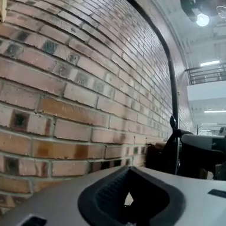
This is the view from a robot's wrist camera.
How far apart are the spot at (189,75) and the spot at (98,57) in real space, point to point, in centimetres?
~490.3 centimetres.
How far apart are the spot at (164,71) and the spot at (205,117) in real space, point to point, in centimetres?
~555.2 centimetres.
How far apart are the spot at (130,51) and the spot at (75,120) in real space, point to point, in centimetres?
~54.2 centimetres.
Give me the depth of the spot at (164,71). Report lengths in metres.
~0.931 metres.
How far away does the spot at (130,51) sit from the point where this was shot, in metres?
~0.522 metres.
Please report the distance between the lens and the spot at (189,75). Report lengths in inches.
~126.4 inches.
